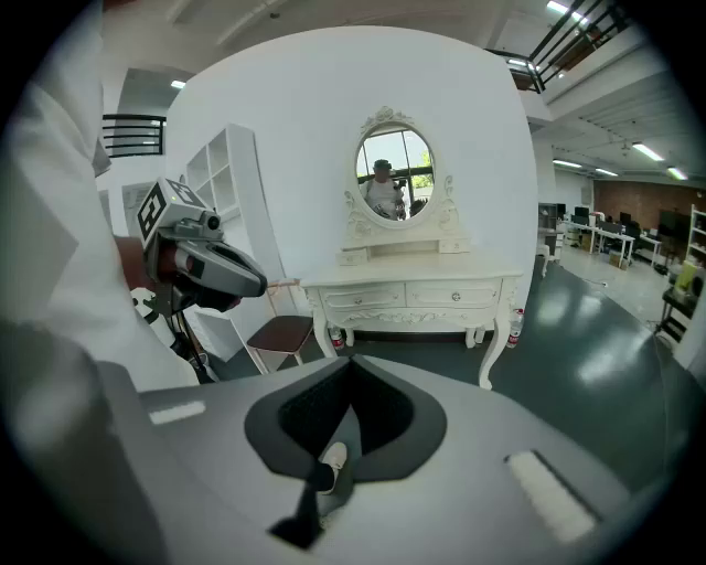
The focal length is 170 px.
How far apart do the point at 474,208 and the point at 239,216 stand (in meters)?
1.61

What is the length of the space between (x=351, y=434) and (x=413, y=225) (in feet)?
4.11

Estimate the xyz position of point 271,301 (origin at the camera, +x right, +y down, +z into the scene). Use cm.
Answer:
(-61.0, 16.7, 116.8)

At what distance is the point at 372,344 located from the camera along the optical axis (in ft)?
4.37

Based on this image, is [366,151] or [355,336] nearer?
[366,151]

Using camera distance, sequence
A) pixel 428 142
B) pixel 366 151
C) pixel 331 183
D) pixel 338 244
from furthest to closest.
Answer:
pixel 338 244 > pixel 331 183 > pixel 366 151 > pixel 428 142

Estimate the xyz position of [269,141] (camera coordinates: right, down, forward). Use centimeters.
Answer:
(-63.5, -104.5, 96.9)

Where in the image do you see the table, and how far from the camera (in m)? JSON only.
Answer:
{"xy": [408, 296], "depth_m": 0.667}

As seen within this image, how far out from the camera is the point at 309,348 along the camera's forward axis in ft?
4.76

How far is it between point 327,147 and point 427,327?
1.44 metres

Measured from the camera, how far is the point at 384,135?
79.2 centimetres

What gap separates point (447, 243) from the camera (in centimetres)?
79.1

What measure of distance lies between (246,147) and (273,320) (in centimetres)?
134.4

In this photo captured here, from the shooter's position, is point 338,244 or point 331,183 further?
point 338,244

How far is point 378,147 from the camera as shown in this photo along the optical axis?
0.83 metres

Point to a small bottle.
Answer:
(515, 328)

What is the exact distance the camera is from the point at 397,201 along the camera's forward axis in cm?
92.7

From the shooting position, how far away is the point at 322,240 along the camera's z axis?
117.1cm

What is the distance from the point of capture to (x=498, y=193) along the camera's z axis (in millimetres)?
712
